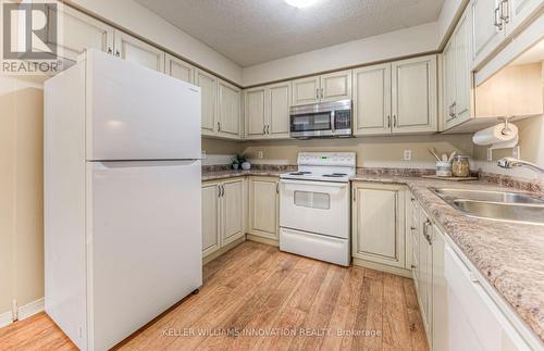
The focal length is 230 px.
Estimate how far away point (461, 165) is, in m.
2.07
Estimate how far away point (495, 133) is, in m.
1.35
